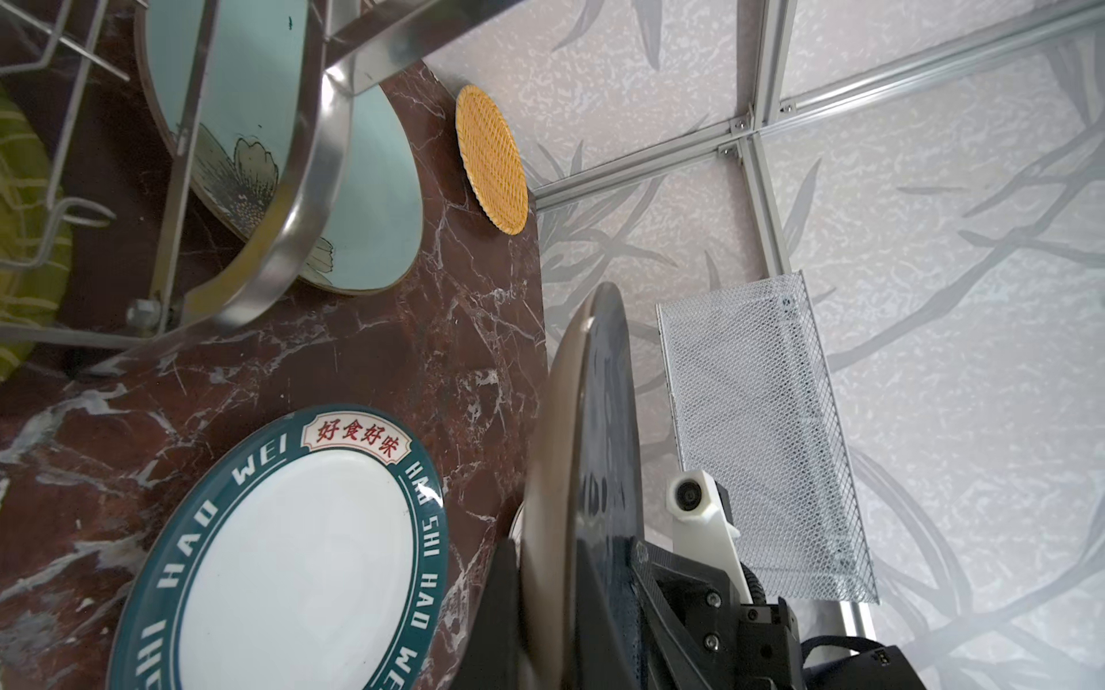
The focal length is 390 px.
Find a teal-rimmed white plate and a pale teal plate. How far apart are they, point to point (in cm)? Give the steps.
Teal-rimmed white plate: pixel (289, 585), depth ~ 22.5 cm
Pale teal plate: pixel (366, 250), depth ~ 31.0 cm
Offset in the image plane ~ 20.1 cm
Depth offset = 31.0 - 22.5 = 8.5 cm
Distance = sqrt(offset in the image plane**2 + depth offset**2) = sqrt(20.1**2 + 8.5**2) = 21.8 cm
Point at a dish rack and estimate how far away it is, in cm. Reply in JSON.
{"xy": [358, 46], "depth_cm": 12.0}
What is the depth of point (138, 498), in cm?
17.8
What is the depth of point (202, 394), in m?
0.206
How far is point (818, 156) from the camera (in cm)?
58.9
